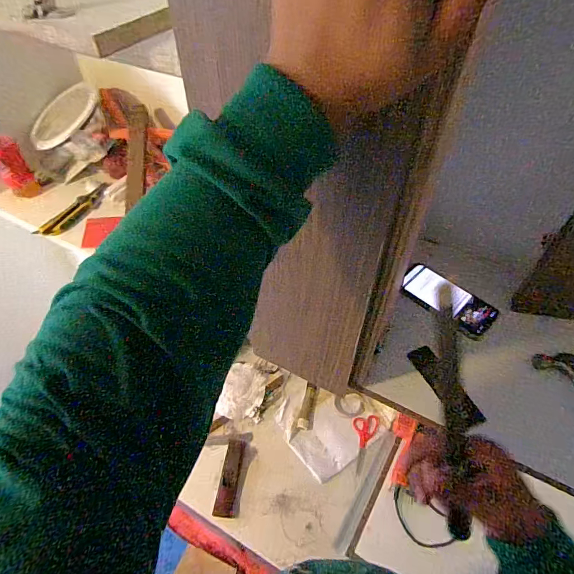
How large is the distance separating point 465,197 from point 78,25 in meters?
0.59

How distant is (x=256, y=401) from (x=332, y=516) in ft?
1.21

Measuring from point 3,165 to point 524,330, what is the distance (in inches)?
41.38

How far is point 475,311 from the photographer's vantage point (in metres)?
0.63

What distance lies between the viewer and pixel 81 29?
0.44 m

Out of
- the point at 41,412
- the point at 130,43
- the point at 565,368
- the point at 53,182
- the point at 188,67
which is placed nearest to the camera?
the point at 41,412

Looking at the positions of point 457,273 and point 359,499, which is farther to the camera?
point 359,499

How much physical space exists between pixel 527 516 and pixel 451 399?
0.618 feet

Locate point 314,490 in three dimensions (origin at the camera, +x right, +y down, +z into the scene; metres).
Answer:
(0.075, 0.552, 1.032)

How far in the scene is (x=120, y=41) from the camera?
1.291 feet

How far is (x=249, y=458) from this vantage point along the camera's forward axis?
42.63 inches

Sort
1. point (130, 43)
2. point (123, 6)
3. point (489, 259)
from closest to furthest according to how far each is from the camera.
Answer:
point (130, 43) → point (123, 6) → point (489, 259)

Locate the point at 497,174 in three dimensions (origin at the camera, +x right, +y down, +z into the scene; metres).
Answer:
(0.325, -0.173, 0.587)

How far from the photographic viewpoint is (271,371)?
1.22 metres

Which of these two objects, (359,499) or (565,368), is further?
(359,499)

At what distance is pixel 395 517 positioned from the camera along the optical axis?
91.9 centimetres

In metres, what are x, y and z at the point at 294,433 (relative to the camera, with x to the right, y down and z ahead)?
(0.022, 0.431, 1.115)

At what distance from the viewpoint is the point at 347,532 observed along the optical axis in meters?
0.94

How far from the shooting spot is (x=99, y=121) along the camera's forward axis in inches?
33.37

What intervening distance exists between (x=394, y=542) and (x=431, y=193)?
78.9 cm

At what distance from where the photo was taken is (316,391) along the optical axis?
116.9 cm

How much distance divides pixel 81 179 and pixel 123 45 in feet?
1.89

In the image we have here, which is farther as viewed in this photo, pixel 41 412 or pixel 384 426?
pixel 384 426
